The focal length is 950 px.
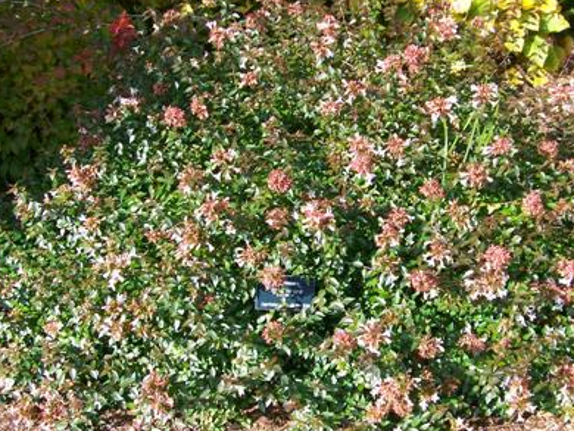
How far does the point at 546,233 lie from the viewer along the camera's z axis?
3.32 metres

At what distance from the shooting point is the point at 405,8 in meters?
4.92

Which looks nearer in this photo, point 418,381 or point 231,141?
point 418,381

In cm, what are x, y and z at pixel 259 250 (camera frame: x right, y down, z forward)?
(-9, 12, 324)

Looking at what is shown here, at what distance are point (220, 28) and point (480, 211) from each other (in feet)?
4.38

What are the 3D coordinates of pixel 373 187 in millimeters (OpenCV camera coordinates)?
(315, -102, 3485)

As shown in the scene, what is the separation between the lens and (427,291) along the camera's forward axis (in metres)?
3.15

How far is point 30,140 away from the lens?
4.18 meters

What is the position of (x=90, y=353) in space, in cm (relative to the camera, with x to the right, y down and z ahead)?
(-69, 49, 337)

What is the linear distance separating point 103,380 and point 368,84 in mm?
1511

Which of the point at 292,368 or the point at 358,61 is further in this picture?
the point at 358,61

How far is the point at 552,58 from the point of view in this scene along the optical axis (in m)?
5.14

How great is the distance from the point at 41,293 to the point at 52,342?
19 cm

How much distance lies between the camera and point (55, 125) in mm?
4108

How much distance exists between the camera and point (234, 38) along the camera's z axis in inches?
160

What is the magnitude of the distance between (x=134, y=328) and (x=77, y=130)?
1.14 m

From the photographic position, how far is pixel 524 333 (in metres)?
3.33

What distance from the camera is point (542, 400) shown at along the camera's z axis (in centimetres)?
328

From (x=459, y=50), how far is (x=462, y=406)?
5.33 feet

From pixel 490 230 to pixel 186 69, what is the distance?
1.41 metres
